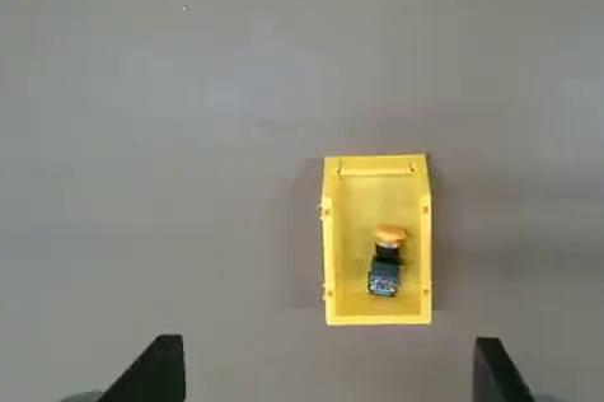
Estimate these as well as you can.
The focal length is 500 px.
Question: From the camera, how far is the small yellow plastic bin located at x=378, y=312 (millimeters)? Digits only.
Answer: 555

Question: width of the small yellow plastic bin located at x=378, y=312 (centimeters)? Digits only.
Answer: 11.8

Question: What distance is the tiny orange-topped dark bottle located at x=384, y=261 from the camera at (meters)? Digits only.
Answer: 0.583

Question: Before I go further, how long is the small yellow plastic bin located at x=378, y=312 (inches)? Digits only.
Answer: 7.6

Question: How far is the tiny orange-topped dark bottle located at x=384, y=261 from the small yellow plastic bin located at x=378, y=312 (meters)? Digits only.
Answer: 0.061

